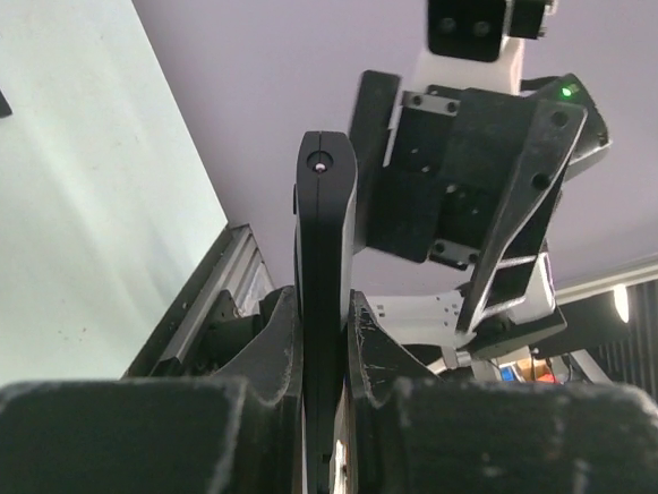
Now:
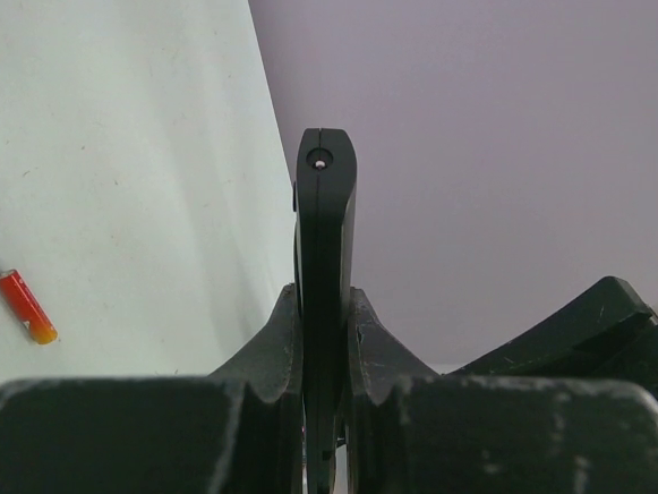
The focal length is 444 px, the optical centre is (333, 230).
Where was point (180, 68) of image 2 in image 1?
[37, 28]
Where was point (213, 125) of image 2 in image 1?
[89, 87]
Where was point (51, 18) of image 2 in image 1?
out of view
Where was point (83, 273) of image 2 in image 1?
out of view
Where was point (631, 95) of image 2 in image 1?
hidden
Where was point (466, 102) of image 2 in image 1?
[354, 42]
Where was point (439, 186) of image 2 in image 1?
[343, 129]
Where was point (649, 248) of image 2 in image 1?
hidden
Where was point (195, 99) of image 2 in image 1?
[61, 60]
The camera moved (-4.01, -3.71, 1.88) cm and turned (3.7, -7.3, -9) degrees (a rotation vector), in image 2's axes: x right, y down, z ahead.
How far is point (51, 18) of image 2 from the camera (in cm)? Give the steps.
Same point in image 1: out of view, so can't triangulate
Depth by eye: about 27.5 cm
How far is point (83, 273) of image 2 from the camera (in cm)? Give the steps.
Same point in image 1: out of view, so can't triangulate
Depth by eye: about 27.1 cm
